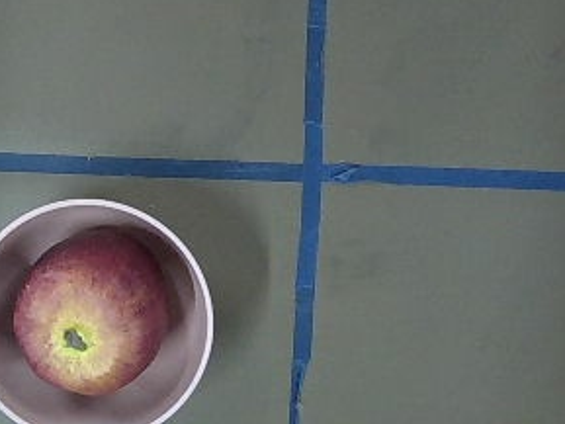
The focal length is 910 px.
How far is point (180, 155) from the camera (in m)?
0.48
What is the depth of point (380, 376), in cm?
48.2
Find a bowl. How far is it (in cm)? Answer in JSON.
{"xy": [59, 415], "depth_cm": 45.0}
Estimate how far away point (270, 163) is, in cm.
47.6
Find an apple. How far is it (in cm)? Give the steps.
Pixel: (94, 301)
Endpoints: (24, 352), (160, 275)
Span in the image = √((160 - 24)² + (352 - 275)²) = 156 px
Actual span ≈ 7.3 cm
Depth = focal length · actual span / span in the image = 910 · 7.3 / 156 = 42.6 cm
